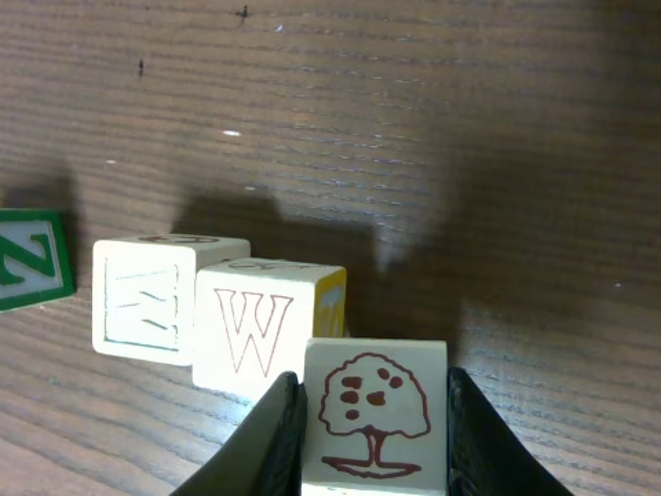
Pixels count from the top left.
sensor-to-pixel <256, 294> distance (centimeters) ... 10.7
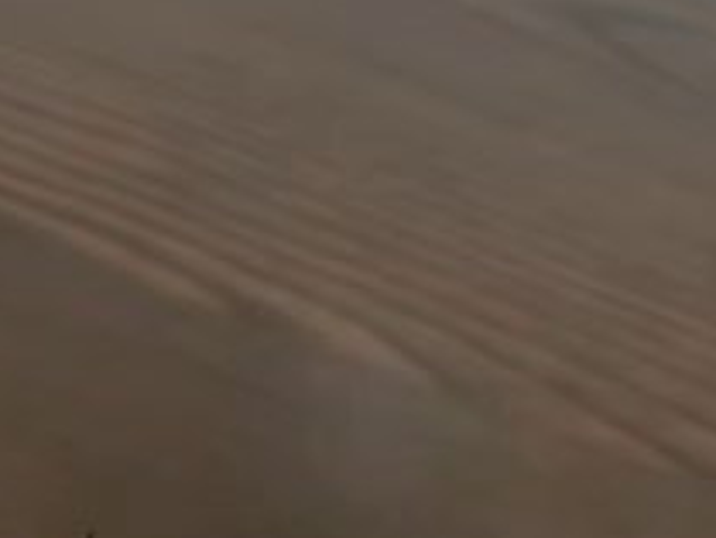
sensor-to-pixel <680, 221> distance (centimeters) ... 38.9
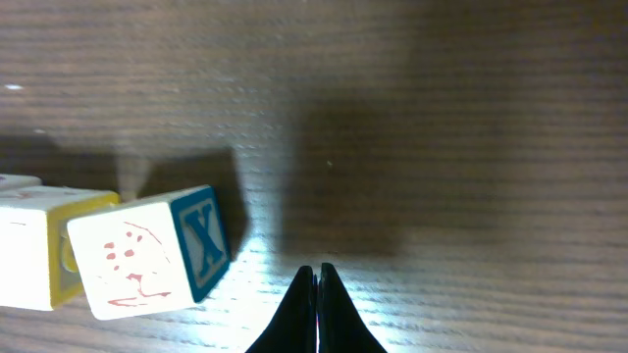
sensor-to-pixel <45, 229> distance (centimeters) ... 8.6
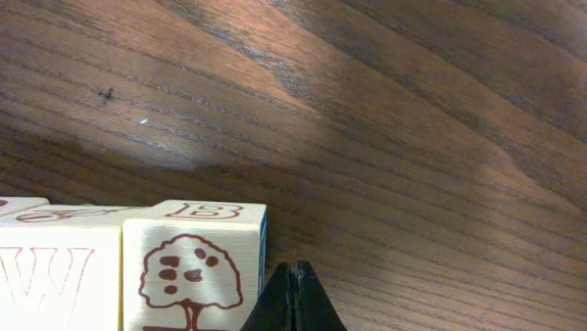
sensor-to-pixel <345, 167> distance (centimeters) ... 10.7
